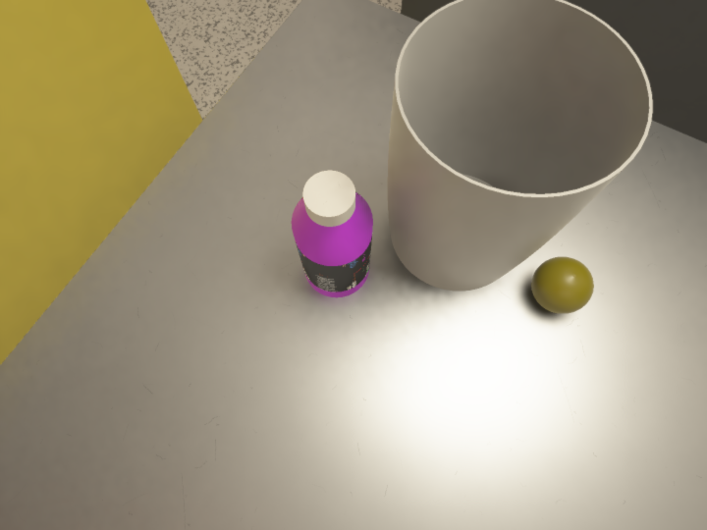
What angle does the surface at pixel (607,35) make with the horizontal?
89°

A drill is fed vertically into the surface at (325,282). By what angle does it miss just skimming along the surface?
0°

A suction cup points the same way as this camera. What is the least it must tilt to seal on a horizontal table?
20°

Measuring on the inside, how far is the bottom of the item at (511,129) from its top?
169 mm

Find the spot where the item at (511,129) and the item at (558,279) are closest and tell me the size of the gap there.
13 mm

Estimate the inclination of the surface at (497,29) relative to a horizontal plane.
90°

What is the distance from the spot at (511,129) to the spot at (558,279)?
114 mm

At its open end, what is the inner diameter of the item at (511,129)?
123 mm

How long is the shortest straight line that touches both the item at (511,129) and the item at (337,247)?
15 mm

